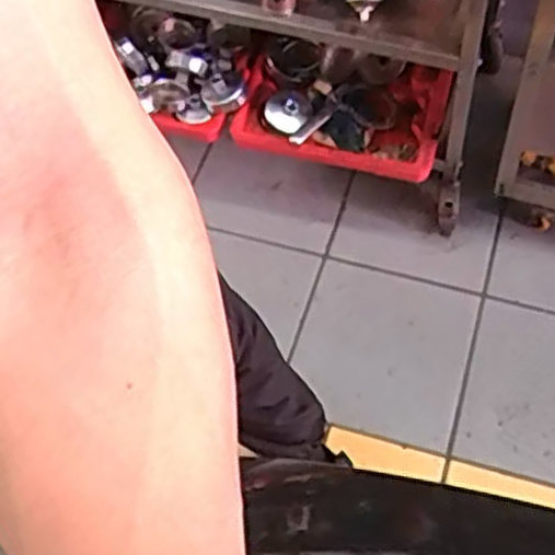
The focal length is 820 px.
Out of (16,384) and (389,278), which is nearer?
(16,384)

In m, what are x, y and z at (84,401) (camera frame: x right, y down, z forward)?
(-0.056, 0.036, 0.258)

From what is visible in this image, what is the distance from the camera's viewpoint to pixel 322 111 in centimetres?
146.5

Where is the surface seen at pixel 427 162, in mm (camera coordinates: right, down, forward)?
(266, -203, 1418)

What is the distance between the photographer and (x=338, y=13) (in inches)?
50.26

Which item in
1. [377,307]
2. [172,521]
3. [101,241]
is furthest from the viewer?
[377,307]

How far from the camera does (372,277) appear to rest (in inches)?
61.29

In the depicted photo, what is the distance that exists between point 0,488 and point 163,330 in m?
0.071

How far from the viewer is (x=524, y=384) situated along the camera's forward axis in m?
1.444

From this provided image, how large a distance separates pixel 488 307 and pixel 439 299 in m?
0.093

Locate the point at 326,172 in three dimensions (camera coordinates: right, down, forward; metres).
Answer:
(0.101, -0.212, 1.642)

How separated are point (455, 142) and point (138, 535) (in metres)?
1.239

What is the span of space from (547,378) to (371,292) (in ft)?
1.169

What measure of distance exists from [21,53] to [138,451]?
4.99 inches

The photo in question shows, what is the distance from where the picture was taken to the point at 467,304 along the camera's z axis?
151.9 cm

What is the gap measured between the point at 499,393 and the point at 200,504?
1.226 m

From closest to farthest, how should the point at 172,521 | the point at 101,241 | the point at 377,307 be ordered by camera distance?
the point at 101,241, the point at 172,521, the point at 377,307

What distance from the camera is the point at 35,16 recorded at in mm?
210

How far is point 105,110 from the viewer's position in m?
0.234

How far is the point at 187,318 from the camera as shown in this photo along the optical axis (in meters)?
0.263

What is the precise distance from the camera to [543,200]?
1.445 meters
